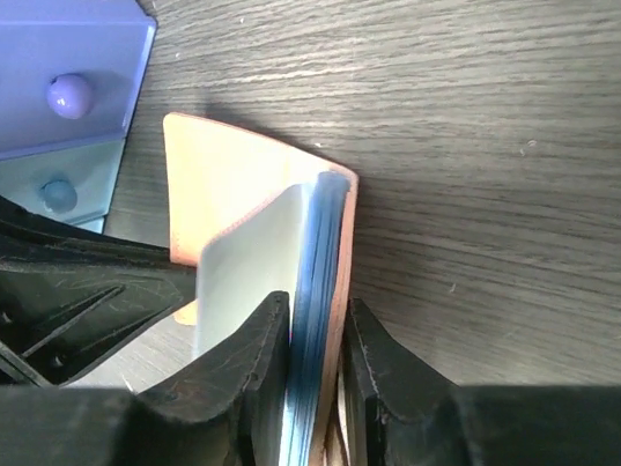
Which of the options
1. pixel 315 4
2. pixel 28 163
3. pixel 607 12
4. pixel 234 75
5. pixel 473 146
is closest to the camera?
pixel 607 12

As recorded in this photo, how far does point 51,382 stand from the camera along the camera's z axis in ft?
0.70

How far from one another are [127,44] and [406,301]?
165 millimetres

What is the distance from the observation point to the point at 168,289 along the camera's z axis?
0.22m

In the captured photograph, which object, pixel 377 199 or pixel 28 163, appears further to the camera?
pixel 28 163

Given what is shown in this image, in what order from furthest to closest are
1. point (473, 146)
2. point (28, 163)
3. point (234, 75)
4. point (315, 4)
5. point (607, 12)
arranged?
point (28, 163) > point (234, 75) > point (315, 4) > point (473, 146) > point (607, 12)

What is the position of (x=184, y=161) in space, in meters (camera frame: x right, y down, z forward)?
(-0.051, -0.029, 0.207)

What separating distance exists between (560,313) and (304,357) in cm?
6.7

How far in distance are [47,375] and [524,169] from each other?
20.4cm

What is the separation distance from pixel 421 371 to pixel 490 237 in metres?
0.06

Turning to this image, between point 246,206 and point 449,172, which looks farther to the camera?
point 246,206

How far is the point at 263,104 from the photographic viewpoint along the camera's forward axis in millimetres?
188

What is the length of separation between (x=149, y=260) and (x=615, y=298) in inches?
7.01

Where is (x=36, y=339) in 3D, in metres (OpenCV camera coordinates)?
(-0.115, 0.045, 0.211)

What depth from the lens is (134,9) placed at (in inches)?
8.75

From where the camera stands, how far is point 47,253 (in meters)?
0.20

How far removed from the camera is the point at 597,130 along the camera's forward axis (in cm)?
10.9

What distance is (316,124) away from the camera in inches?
6.73

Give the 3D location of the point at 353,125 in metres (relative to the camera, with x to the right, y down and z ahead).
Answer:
(0.014, -0.034, 0.159)

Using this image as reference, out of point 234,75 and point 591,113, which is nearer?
point 591,113

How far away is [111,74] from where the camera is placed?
0.23 meters

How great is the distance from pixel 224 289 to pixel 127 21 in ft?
0.40

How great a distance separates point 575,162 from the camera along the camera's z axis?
0.375ft
